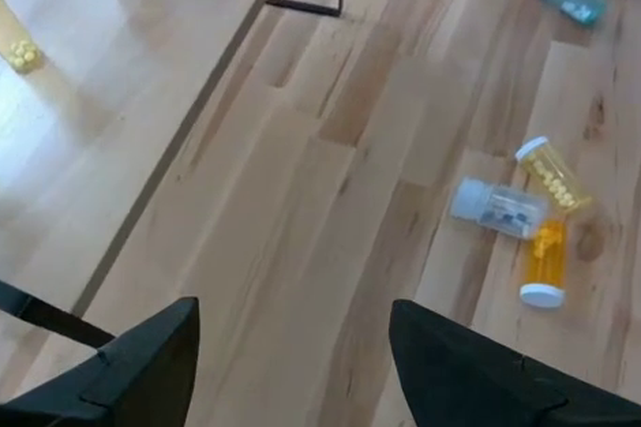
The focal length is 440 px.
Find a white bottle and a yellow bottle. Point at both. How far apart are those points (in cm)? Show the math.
White bottle: at (508, 210), depth ≈ 34.1 cm
Yellow bottle: at (543, 293), depth ≈ 30.8 cm
Difference in the image plane ≈ 6.1 cm
Depth difference = 34.1 − 30.8 = 3.3 cm
Total distance = √(difference in the image plane² + depth difference²) = √(6.1² + 3.3²) = 6.9 cm
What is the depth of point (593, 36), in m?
0.411
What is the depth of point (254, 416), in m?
0.334
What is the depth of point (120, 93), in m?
0.272
